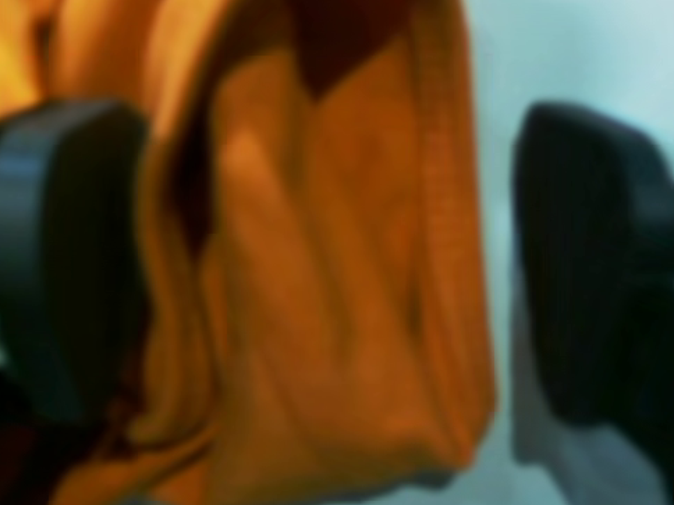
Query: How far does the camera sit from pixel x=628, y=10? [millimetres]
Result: Depth: 118 millimeters.
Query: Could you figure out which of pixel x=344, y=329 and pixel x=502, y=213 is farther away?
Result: I'd go with pixel x=502, y=213.
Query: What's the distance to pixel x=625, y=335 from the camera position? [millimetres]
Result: The depth is 81 millimeters.
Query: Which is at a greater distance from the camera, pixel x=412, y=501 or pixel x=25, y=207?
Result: Farther: pixel x=412, y=501
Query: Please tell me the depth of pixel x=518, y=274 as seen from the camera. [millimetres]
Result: About 124 millimeters.
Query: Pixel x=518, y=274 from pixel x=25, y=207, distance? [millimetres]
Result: Somewhere around 78 millimeters.
